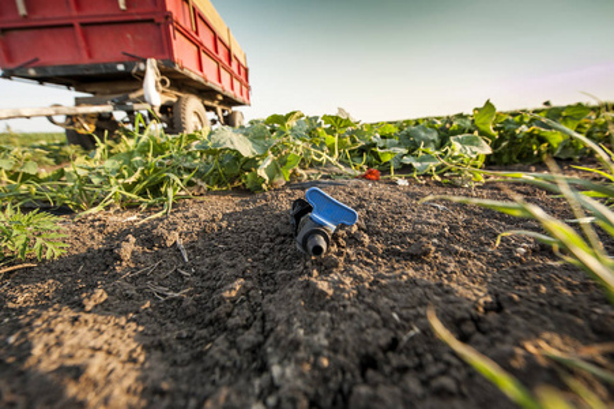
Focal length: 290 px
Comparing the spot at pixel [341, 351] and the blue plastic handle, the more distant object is the blue plastic handle.
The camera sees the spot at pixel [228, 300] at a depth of twenty-two centimetres.
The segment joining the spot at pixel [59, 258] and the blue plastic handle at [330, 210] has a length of twenty-seven centimetres.
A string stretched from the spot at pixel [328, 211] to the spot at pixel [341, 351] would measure twelve centimetres.
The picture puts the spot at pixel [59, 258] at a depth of twenty-nine centimetres.
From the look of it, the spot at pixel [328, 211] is twenty-six centimetres from the camera.
